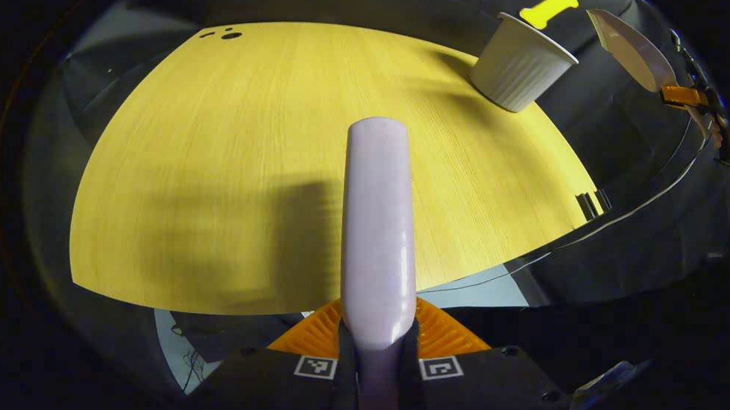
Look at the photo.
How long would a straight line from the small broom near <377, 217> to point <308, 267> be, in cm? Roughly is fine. 12cm
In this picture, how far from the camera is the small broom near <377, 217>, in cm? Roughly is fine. 12cm
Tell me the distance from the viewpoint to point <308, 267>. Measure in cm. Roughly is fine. 20cm
